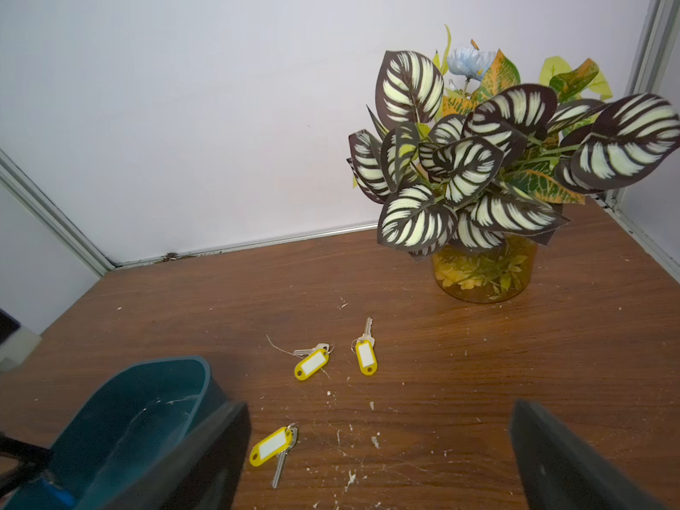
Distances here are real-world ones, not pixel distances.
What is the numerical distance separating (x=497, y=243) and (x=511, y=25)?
0.366m

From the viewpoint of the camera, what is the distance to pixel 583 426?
0.247 metres

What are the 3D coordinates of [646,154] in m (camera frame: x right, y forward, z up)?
(0.219, 0.182, 0.068)

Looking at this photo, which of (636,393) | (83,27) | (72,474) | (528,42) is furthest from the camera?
(83,27)

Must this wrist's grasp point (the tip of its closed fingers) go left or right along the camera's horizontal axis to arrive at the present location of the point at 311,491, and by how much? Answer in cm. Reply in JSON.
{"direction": "left", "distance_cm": 4.2}

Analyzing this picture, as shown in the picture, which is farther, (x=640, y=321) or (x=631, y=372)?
(x=640, y=321)

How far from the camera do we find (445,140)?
0.741 feet

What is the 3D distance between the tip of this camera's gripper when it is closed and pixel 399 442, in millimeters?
246

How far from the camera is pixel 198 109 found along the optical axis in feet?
1.839

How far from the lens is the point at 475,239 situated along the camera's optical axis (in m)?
0.252

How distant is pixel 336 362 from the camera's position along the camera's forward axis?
39.5cm

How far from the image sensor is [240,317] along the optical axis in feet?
1.759

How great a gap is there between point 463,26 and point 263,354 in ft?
1.816

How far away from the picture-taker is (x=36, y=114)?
0.627 metres

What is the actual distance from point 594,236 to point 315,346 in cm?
46.5

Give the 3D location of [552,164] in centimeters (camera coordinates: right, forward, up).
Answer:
(17.4, 21.7, 6.9)

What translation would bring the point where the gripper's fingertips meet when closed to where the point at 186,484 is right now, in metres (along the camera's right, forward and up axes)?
(-0.050, -0.024, 0.003)

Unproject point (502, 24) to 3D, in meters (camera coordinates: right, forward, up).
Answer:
(0.243, 0.403, 0.320)

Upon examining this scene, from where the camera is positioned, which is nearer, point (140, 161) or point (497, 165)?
point (497, 165)

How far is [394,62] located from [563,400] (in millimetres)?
348

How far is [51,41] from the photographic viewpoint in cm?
54.1

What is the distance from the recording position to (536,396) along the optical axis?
28.0 centimetres

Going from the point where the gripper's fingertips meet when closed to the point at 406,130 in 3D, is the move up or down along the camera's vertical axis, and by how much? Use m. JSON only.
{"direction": "up", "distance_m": 0.145}

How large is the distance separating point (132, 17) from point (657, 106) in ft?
2.229

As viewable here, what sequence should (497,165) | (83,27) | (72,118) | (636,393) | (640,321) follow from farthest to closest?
(72,118) > (83,27) > (640,321) > (636,393) > (497,165)

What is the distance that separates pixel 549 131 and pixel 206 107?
1.836 feet

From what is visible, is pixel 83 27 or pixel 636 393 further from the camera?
pixel 83 27
